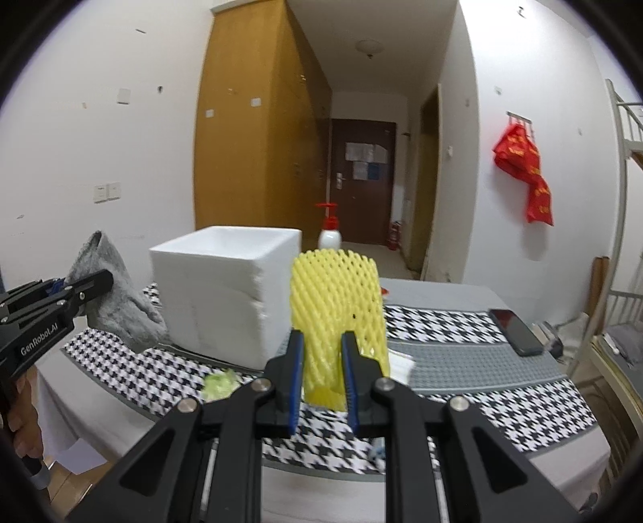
distance from camera to the foam box @ (230,294)?

0.271 m

Distance of the black phone @ (516,331) relative to the foam box @ (230,294)?

0.512 m

Between the sock @ (110,298) and the pump bottle @ (329,233), which is at greater depth?

the pump bottle

How far away from the viewer does the surface at (319,153) sit?

2.892 m

What's the depth of the surface at (378,215) in this frame?

3.786 m

the camera and the black phone @ (516,331) more than 0.86 m apart?

no

Which lies at the greater depth: the crumpled green wrapper @ (220,384) or the surface at (380,231)?

the surface at (380,231)

Compare the houndstooth cloth @ (502,406) with the surface at (417,185): which one is closer to the camera?

the houndstooth cloth @ (502,406)

